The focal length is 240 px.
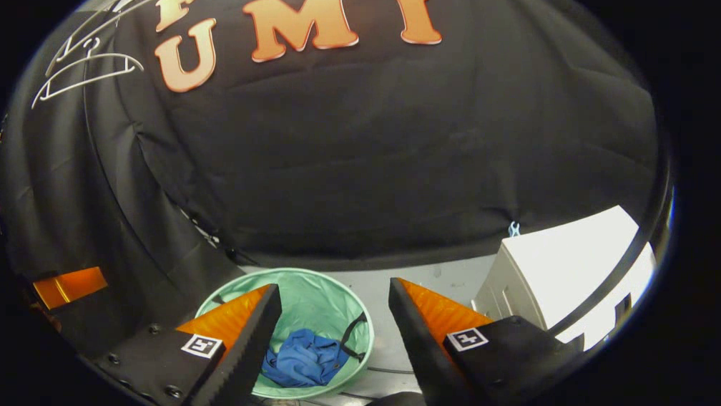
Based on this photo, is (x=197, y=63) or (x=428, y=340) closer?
(x=428, y=340)

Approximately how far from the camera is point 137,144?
608mm

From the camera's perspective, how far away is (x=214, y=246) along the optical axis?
1025 millimetres

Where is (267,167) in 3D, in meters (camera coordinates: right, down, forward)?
(-0.364, -0.156, 0.840)

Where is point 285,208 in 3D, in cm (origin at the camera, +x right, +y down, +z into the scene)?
(-33.0, 3.1, 97.5)

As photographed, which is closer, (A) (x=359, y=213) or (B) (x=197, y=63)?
(B) (x=197, y=63)

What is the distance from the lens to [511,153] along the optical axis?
2.855 ft

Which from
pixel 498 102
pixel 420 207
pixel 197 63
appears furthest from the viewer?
pixel 420 207

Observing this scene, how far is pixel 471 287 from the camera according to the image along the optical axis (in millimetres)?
1113

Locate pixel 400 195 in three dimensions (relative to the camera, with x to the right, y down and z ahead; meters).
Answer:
(0.172, -0.033, 0.975)

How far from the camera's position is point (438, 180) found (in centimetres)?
94.2

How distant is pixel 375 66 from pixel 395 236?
0.869 metres

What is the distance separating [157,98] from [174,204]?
567 millimetres

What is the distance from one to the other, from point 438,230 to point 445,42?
0.965 m

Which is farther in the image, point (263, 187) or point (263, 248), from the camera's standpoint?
point (263, 248)

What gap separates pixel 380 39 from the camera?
0.598m

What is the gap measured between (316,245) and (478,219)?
2.810ft

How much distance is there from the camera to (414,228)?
3.591 feet

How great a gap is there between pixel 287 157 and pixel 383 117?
0.398 metres

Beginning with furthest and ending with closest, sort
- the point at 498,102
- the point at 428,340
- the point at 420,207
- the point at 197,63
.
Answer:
the point at 420,207 > the point at 498,102 > the point at 197,63 > the point at 428,340

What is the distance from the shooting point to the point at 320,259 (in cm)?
123.0

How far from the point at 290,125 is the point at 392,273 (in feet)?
3.367

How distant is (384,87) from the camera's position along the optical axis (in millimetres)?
704
